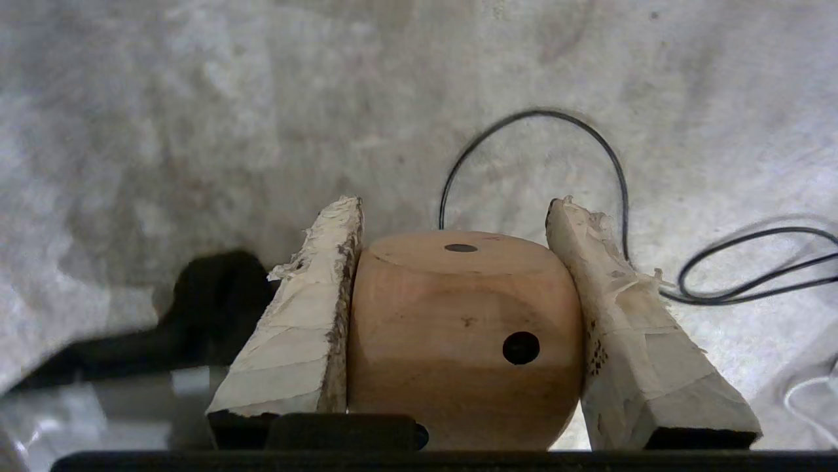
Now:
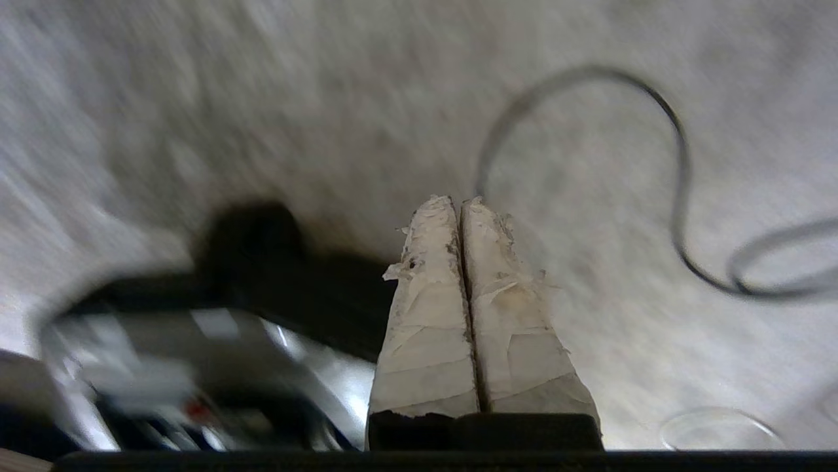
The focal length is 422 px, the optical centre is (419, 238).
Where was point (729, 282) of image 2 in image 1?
[678, 291]
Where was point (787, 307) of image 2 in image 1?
[732, 310]
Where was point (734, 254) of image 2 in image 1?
[680, 266]
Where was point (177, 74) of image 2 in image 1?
[138, 136]
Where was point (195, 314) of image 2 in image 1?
[175, 375]
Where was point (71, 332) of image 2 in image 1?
[37, 405]
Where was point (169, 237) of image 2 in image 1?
[136, 294]
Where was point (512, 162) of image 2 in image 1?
[468, 197]
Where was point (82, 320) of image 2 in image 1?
[54, 389]
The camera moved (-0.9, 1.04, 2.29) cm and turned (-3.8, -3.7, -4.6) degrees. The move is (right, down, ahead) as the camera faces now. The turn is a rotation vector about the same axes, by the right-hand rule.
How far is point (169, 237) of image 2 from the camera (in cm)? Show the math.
In image 1: (136, 294)
Lens distortion: small
With the camera's turn undone = (136, 294) rotated by (3.8, 3.7, 4.6) degrees = (173, 243)
Parallax in y = 243 − 237 = 6 px, too small to triangulate
Depth by eye ≈ 63.2 cm
